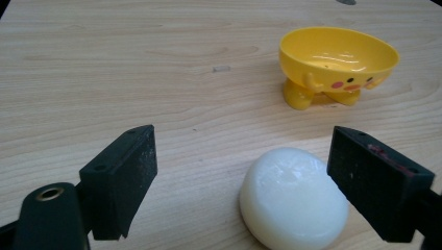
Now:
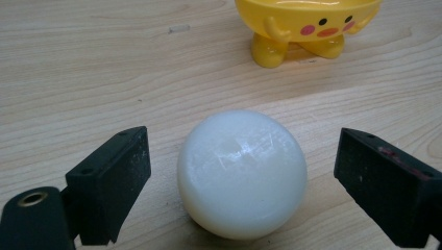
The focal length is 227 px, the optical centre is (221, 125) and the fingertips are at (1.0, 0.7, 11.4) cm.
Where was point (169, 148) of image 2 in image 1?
[223, 174]
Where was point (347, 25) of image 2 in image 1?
[367, 83]
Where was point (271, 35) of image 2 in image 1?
[307, 86]
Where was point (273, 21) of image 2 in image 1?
[311, 76]
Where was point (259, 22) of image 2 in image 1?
[298, 75]
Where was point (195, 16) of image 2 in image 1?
[234, 58]
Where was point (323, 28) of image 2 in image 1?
[349, 84]
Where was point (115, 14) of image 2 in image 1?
[166, 50]
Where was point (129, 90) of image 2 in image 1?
[185, 120]
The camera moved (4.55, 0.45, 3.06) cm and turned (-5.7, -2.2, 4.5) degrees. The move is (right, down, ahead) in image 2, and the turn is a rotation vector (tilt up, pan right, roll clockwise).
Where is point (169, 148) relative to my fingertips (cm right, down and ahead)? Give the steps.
In image 1: (223, 174)
Lens distortion: small
Corrected for the turn = (223, 174) rotated by (5.7, 2.2, -4.5) degrees = (235, 150)
Shift in x = 235 - 169 = 66 px
Pixels from centre = 235 - 221 = 14 px
Depth = (focal length * move right - pixels from centre * move ahead) / shift = (227 * 4.55 - 14 * 3.06) / 66 = (1032.85 - 42.84) / 66 = 990.01 / 66 = 15.0 cm
Right of the camera = (x - centre x) * depth / focal length = (169 - 221) * 15.0 / 227 = -3.4 cm
Down from the camera = (y - centre y) * depth / focal length = (148 - 125) * 15.0 / 227 = 1.5 cm
Offset = (right, down, depth) - fingertips = (-3.4, 1.5, 15.0) - (1.0, 0.7, 11.4) = (-4.4, 0.8, 3.6) cm
Between the fingers? no
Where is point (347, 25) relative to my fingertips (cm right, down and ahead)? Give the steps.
In image 1: (367, 83)
Lens distortion: small
Corrected for the turn = (367, 83) rotated by (5.7, 2.2, -4.5) degrees = (379, 45)
Shift in x = 379 - 347 = 32 px
Pixels from centre = 379 - 221 = 158 px
Depth = (focal length * move right - pixels from centre * move ahead) / shift = (227 * 4.55 - 158 * 3.06) / 32 = (1032.85 - 483.48) / 32 = 549.37 / 32 = 17.2 cm
Right of the camera = (x - centre x) * depth / focal length = (347 - 221) * 17.2 / 227 = 9.5 cm
Down from the camera = (y - centre y) * depth / focal length = (25 - 125) * 17.2 / 227 = -7.6 cm
Offset = (right, down, depth) - fingertips = (9.5, -7.6, 17.2) - (1.0, 0.7, 11.4) = (8.5, -8.3, 5.8) cm
Between the fingers? no
